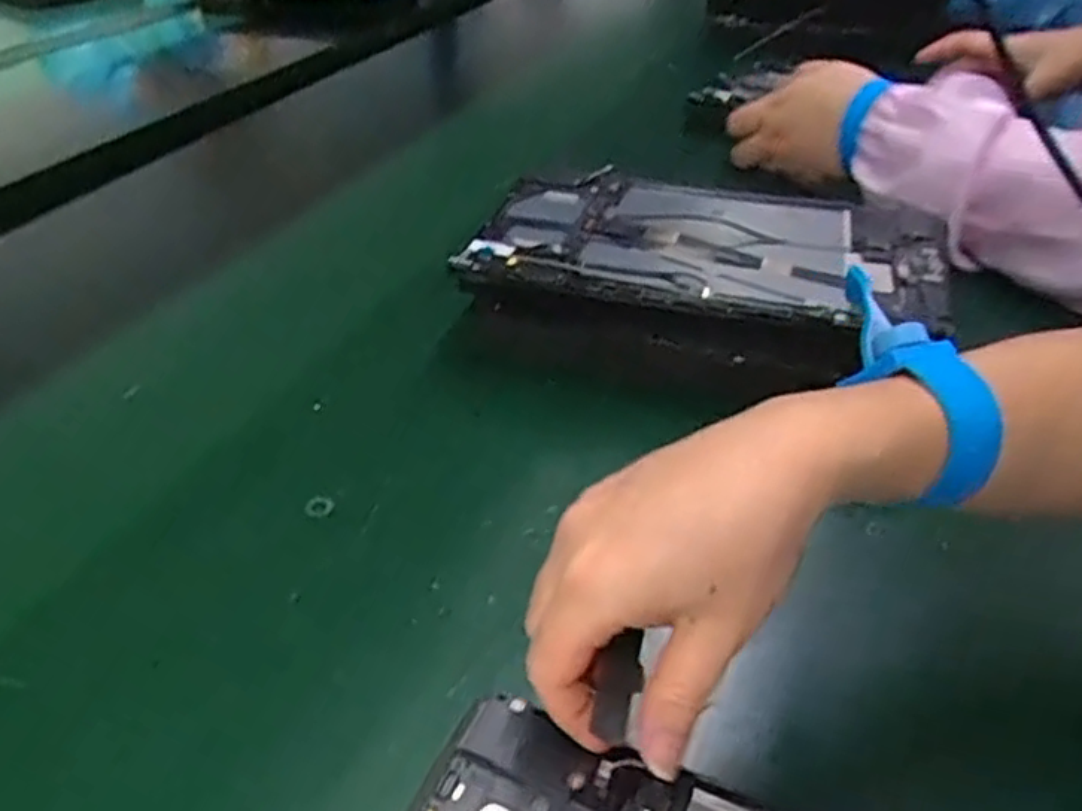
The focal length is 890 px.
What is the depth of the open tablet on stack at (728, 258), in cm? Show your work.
Opposite edges: (447, 258), (952, 326)
Actual span ≈ 27.5 cm
Span in the image = √((952 − 447)² + (326 − 258)²) = 510 px
Depth = focal length × actual span / span in the image = 890 × 27.5 / 510 = 48.0 cm
